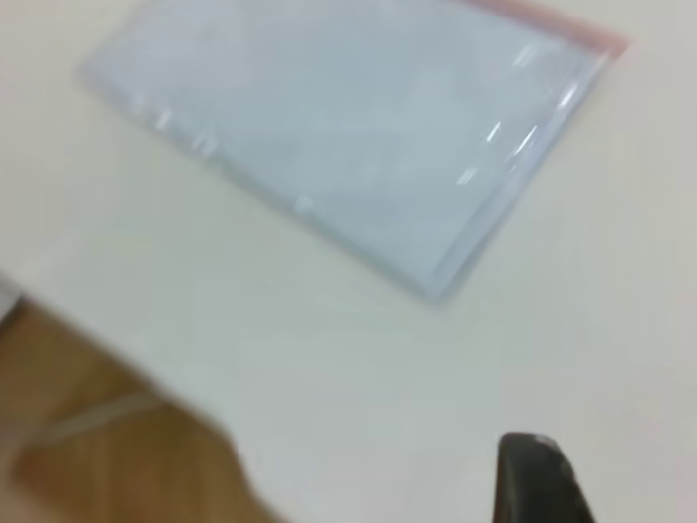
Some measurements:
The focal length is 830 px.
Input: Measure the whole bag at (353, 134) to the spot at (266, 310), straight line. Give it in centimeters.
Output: 14.7 cm.
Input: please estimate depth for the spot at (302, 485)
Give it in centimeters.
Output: 46.4 cm.
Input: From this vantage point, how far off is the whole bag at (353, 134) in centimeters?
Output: 58.2 cm.
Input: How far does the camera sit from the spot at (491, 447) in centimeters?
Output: 48.1 cm.
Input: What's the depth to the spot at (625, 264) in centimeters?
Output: 54.3 cm.
